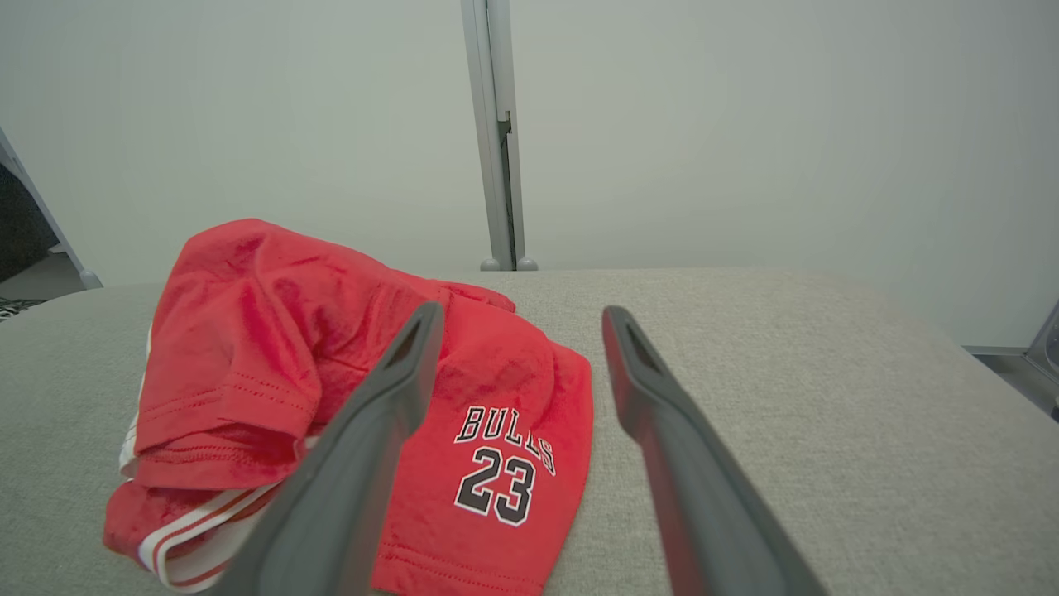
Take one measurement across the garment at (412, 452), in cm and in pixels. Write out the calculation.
Physical span ≈ 22.3 cm
Edge pixels: (142, 386), (581, 494)
Apparent span = sqrt((581 - 142)^2 + (494 - 386)^2) = 452 px
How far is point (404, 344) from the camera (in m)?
0.092
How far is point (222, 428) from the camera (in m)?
0.177
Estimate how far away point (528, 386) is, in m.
0.251
